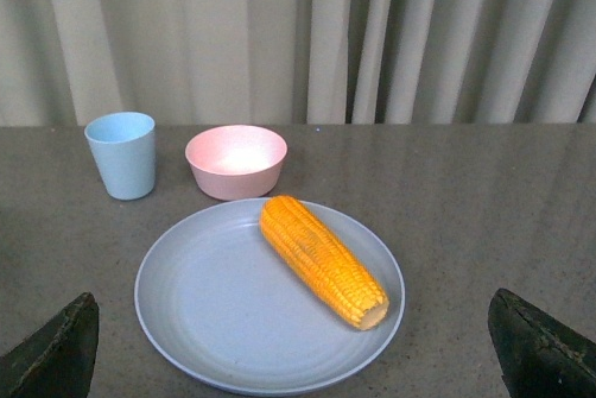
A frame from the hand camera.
**Question:** If tape were laid horizontally from the left edge of the picture, which would it reach only using more tape, the light blue cup or the corn?
**Answer:** the corn

**Question:** Within the frame, could more equal-width items be lined up side by side to the right of the light blue cup than to its left?
**Answer:** yes

**Question:** If pixel rows were numbered from the bottom of the photo upward, which of the light blue cup or the corn would sit on a lower-numbered row?
**Answer:** the corn

